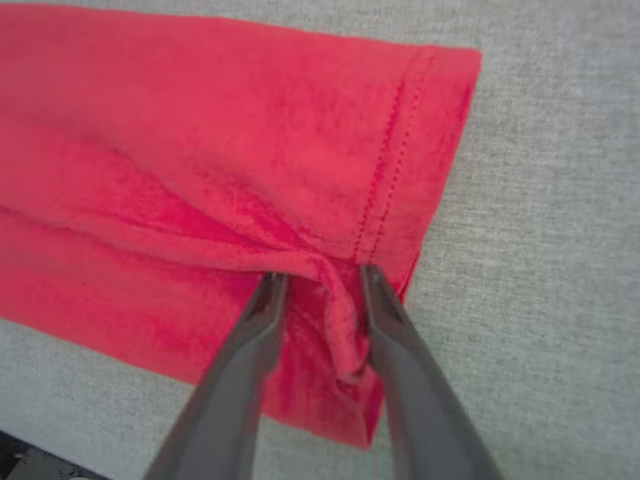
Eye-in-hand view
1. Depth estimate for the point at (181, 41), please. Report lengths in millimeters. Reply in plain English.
Relative to the camera, the point at (181, 41) sits at a depth of 112 mm.
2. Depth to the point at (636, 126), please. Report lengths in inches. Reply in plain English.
The point at (636, 126) has a depth from the camera of 4 in.
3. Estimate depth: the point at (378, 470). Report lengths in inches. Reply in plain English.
From where the picture was taken, the point at (378, 470) is about 4 in away.
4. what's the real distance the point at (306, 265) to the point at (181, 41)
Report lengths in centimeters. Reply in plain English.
The point at (306, 265) and the point at (181, 41) are 9 cm apart.
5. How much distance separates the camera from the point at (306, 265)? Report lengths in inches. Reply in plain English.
The point at (306, 265) lies at roughly 4 in from the camera.
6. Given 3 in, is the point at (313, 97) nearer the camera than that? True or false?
False.
